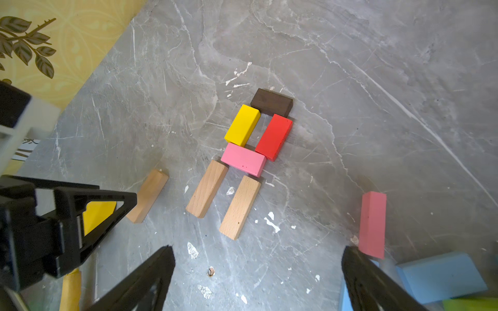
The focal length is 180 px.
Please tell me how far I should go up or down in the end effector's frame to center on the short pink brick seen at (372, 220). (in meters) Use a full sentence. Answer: The TCP, moving up or down in the tool frame to center on the short pink brick seen at (372, 220), needs to go 0.048 meters down.
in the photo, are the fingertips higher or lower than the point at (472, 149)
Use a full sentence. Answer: The fingertips are lower in the photo.
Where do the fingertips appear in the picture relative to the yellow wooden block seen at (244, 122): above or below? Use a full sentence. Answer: The fingertips appear below the yellow wooden block seen at (244, 122) in the picture.
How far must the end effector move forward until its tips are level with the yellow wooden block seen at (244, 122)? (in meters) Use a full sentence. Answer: Moving straight along its axis, the tool tip reaches the level of the yellow wooden block seen at (244, 122) after 0.195 meters.
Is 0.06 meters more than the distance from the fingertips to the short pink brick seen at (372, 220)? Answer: No
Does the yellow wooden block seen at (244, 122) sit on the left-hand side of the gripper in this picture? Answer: Yes
